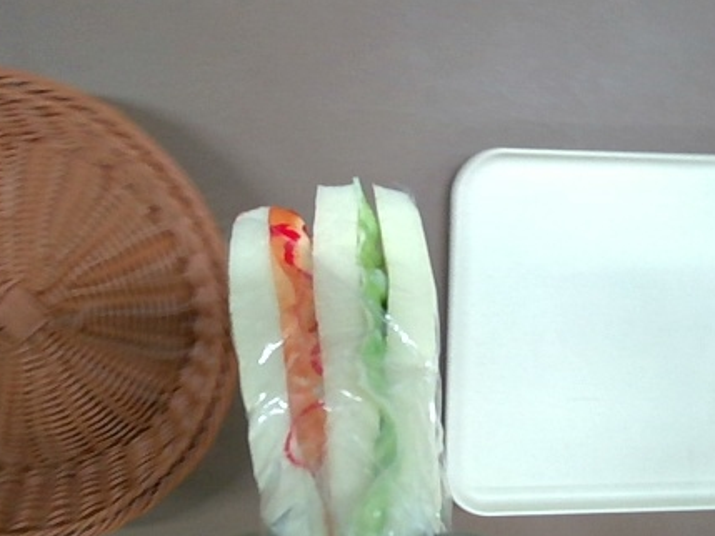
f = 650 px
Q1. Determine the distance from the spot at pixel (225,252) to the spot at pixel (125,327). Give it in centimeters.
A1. 8.8

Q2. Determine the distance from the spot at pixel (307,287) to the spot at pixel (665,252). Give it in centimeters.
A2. 38.7

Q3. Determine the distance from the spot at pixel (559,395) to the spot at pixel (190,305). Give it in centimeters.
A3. 26.3

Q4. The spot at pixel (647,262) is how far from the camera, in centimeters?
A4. 43.8

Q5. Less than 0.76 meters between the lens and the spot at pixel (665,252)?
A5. Yes.

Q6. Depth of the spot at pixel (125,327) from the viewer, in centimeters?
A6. 44.1

